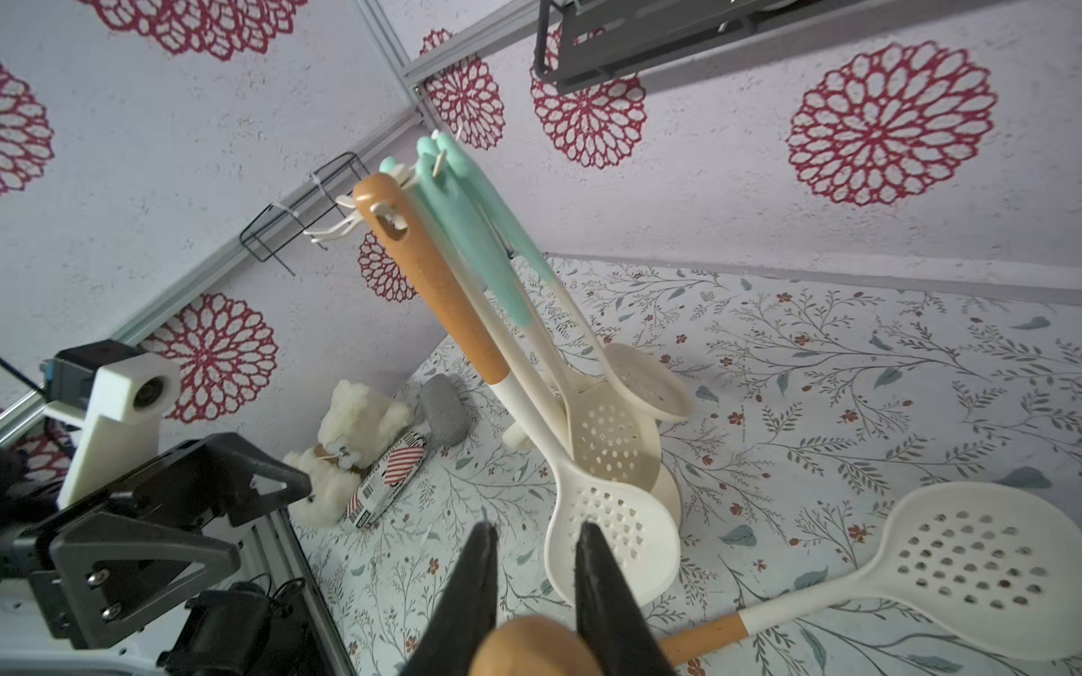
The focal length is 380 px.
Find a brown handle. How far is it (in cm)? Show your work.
Position in the image: (411, 247)
Endpoints: (365, 178), (503, 379)
Span in the image = √((503 - 365)² + (379 - 178)²) = 244 px
Real span ≈ 12.5 cm
Distance = focal length × real span / span in the image = 380 × 12.5 / 244 = 19.5 cm
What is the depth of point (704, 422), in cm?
47.1
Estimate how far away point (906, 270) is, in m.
0.492
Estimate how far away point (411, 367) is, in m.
0.924
